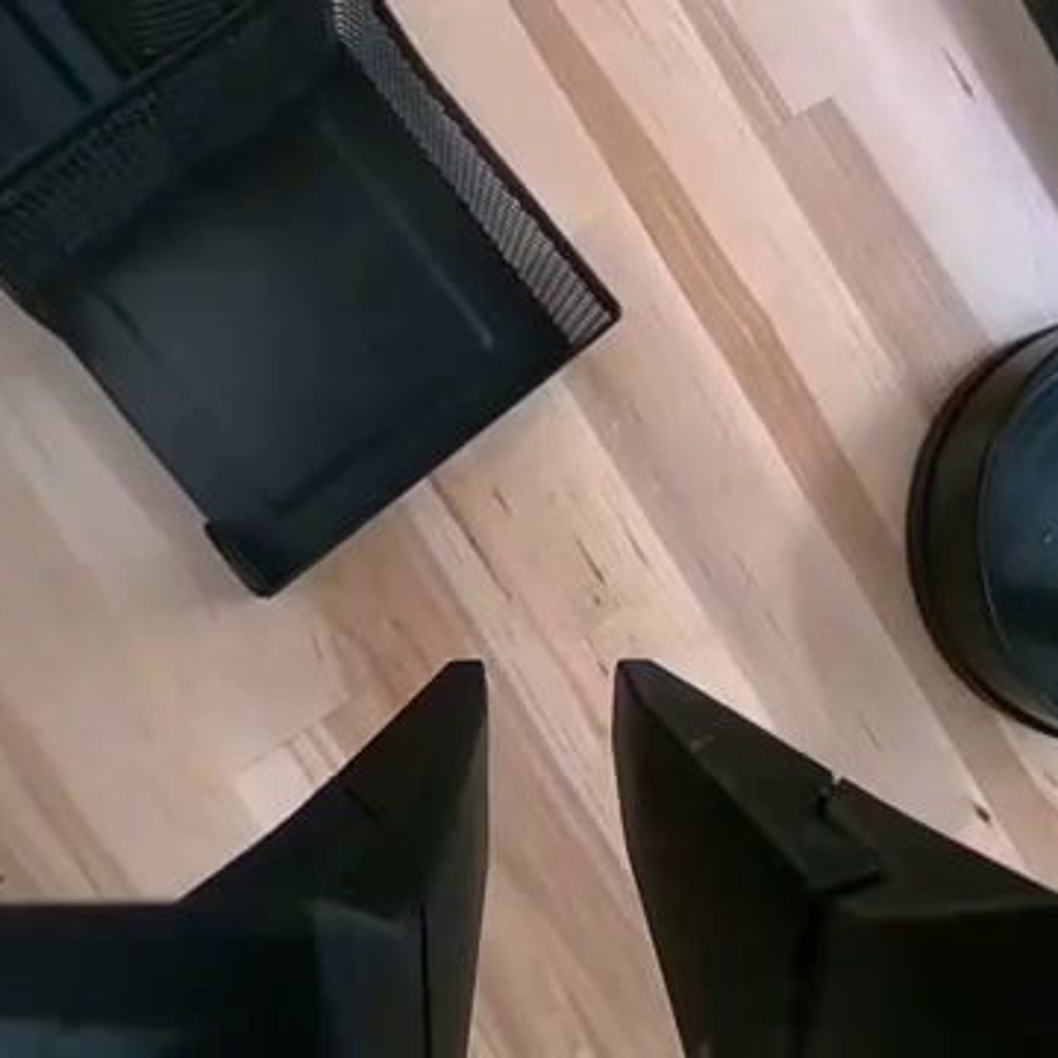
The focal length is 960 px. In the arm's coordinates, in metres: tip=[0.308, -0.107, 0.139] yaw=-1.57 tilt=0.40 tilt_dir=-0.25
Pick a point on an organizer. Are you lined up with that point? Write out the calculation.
Organizer: at (210, 171)
Where the gripper would land: (453, 614)
Error right in the image ≈ -0.064 m
Error up in the image ≈ 0.114 m
Image right, in the arm's axes = (cos(yaw), sin(yaw)) = (cos(-1.57), sin(-1.57)) = (0.001, -1.000)
Image up, in the arm's axes = (-sin(yaw), cos(yaw)) = (1.000, 0.001)
Move = error right · image right + error up · image up = -0.064 · (0.001, -1.000) + 0.114 · (1.000, 0.001) = (0.114, 0.064) m
Goal = tip + move = (0.308, -0.107) + (0.114, 0.064) = (0.422, -0.043) m
Distance to move = √(0.114² + 0.064²) = 0.131 m
Lined up (within 0.02 m)? 0.131 ≥ 0.02, so no
